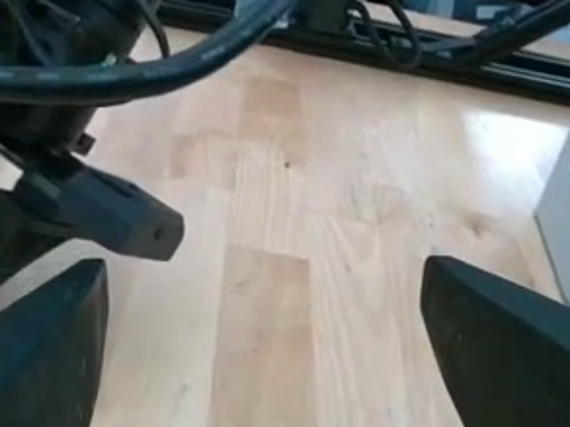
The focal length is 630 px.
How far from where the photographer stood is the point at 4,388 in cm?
6.3

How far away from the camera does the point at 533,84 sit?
24.38 inches

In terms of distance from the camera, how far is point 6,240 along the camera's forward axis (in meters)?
0.252

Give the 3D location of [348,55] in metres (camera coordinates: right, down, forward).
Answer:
(0.058, -0.148, 0.594)

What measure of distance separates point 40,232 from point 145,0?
10.8 cm

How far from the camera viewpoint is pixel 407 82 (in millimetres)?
591

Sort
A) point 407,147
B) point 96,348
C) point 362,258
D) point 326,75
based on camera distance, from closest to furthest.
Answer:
point 96,348, point 362,258, point 407,147, point 326,75

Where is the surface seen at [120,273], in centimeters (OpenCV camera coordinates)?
(-8.6, 3.2, 32.5)

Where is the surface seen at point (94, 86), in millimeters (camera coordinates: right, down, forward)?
(-50, -33, 159)

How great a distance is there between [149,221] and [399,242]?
0.209 meters

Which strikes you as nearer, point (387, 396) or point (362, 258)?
point (387, 396)

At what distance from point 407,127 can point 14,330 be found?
1.553 feet

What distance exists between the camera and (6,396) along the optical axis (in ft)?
0.209

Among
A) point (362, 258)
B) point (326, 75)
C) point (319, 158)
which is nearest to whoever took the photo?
point (362, 258)

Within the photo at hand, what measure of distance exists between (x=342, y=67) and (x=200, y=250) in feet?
0.977

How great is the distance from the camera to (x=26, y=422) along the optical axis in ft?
0.228

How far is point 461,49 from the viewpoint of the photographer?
60.7 cm

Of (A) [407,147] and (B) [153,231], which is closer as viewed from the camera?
(B) [153,231]

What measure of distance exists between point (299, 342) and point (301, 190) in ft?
0.418

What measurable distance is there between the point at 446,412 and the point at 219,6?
42.9 cm

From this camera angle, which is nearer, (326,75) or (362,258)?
(362,258)

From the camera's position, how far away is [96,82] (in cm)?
15.8

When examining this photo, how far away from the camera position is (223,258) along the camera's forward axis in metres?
0.354
